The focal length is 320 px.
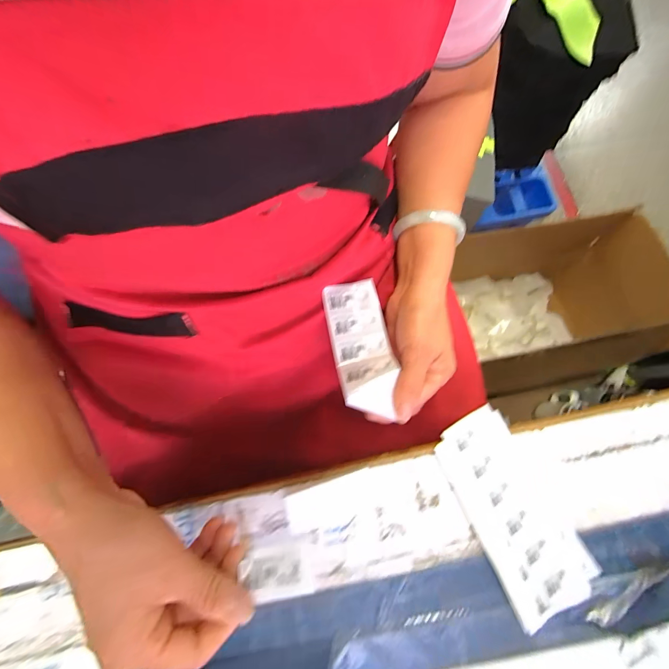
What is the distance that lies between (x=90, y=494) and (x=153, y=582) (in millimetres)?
64

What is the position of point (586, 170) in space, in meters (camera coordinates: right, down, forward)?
(0.954, -0.621, 1.203)

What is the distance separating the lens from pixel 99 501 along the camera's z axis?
0.193 metres

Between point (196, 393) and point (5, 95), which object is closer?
point (5, 95)

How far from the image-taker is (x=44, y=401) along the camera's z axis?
8.94 inches

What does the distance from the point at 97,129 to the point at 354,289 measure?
0.220 meters

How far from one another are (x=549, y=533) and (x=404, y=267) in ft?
0.858

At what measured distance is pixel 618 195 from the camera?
4.371 feet

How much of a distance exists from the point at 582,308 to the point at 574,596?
846 mm

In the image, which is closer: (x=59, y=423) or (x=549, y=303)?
(x=59, y=423)

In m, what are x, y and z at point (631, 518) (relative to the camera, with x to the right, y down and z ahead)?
(0.258, 0.160, 0.276)

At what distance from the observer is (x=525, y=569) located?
0.263 m

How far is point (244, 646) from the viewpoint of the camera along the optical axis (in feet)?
0.848

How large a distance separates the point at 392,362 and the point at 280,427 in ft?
0.586

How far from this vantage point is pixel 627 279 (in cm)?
76.8

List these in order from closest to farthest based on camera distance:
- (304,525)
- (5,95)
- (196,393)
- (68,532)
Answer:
(5,95) → (68,532) → (304,525) → (196,393)

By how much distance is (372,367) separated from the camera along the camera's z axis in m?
0.286

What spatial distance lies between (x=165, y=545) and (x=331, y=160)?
0.871 feet

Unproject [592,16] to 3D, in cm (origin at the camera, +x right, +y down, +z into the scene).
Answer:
(55.2, -68.1, 68.0)

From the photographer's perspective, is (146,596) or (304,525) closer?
(146,596)

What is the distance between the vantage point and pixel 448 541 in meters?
0.279

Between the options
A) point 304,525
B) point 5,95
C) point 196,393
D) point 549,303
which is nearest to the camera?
point 5,95

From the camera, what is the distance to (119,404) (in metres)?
0.314
